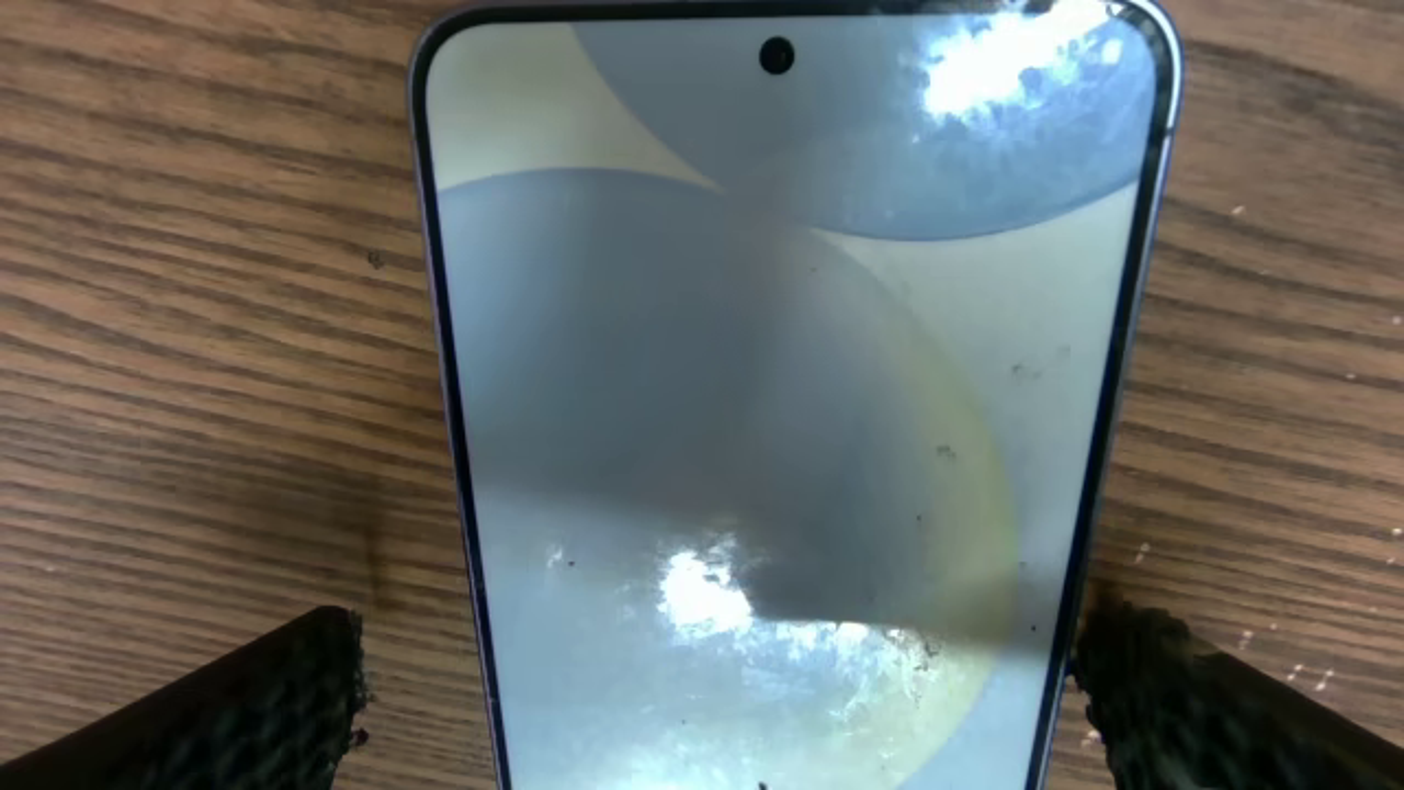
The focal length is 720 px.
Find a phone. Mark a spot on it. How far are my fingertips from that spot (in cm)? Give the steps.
Where the fingertips would meet: pixel (696, 648), depth ≈ 9.5 cm
Phone: pixel (768, 396), depth ≈ 8.3 cm
Forward = object depth − fingertip depth = 8.3 − 9.5 = -1.2 cm
Right of the fingertips ≈ 0.8 cm
Down from the fingertips ≈ -3.4 cm
Distance = √(forward² + right² + down²) = √((-1.2)² + 0.8² + (-3.4)²) = 3.7 cm
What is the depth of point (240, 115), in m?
0.08
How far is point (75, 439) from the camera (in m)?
0.10
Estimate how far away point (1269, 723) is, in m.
0.07
